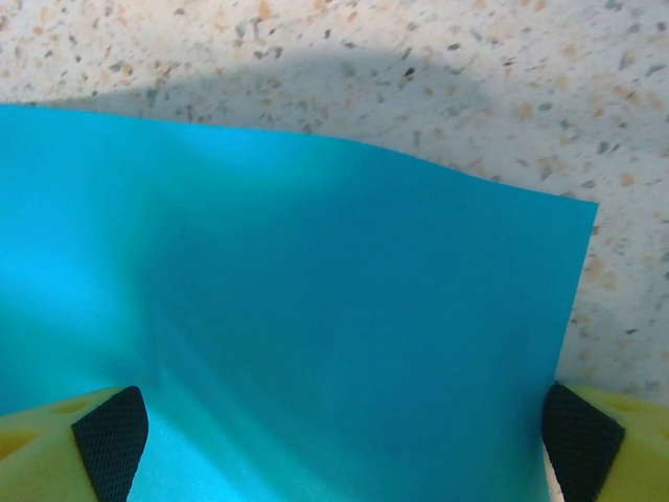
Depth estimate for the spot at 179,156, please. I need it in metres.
About 0.100 metres
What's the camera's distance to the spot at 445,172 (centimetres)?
About 9.1 centimetres
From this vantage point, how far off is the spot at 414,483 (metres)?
About 0.101 metres
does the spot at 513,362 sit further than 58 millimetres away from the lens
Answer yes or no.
Yes
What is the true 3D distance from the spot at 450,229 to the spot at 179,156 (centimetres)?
About 6.7 centimetres
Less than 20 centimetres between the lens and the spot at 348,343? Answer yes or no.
Yes
